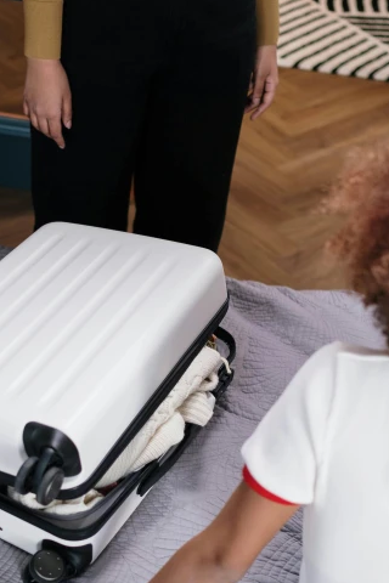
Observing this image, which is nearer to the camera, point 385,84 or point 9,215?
point 9,215

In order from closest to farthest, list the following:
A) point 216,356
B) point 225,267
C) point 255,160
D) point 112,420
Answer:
point 112,420, point 216,356, point 225,267, point 255,160

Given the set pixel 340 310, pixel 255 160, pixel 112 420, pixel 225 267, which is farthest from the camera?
pixel 255 160

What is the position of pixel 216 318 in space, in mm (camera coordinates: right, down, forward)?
(32, 39, 1284)

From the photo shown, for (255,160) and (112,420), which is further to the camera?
(255,160)

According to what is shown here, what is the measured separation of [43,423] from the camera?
3.19ft

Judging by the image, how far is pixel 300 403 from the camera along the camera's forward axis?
654 millimetres

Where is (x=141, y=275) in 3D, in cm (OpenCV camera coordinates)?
(-7, -2, 123)

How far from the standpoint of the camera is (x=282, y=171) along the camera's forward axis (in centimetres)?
259

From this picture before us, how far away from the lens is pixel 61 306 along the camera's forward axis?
116 cm

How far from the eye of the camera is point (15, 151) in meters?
2.29

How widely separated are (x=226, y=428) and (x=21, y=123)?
1.21m

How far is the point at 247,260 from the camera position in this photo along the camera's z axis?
2.23 m

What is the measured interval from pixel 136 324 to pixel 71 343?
0.09 meters

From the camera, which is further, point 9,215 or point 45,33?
point 9,215

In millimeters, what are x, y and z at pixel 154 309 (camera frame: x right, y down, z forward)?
(-51, 23, 1159)

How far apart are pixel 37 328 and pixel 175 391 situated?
208mm

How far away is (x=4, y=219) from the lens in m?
2.25

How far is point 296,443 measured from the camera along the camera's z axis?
66 centimetres

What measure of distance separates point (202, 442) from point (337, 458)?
2.05ft

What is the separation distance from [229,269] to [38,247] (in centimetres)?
96

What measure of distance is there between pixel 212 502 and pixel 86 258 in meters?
0.38

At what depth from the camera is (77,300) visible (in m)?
1.17
